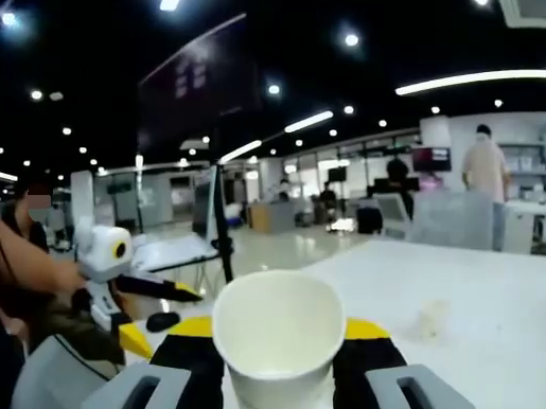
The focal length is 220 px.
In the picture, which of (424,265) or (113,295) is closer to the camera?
(113,295)

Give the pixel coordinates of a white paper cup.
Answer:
(278, 358)

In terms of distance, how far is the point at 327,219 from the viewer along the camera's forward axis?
5796mm

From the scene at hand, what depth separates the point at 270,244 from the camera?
465.8 centimetres

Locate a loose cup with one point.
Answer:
[433, 317]

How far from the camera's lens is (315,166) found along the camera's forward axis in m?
6.120

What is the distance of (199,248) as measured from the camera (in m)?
0.652

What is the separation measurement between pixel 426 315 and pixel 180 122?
82.4cm

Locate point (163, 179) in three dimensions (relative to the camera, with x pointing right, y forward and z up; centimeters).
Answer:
(-314.7, 592.2, 75.4)

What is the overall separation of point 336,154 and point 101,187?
697.2cm

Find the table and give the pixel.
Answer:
(520, 321)

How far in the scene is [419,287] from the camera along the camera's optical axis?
1.723 ft

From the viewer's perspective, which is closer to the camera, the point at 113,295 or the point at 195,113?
the point at 113,295

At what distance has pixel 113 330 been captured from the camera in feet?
0.580

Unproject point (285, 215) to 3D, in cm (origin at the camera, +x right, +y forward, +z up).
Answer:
(32.3, 567.3, -28.1)

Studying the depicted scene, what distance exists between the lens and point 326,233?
5.101 metres

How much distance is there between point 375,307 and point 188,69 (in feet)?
2.950

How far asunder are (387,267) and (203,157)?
6.299 meters

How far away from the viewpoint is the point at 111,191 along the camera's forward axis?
5407 millimetres

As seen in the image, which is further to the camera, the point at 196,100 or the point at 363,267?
the point at 363,267
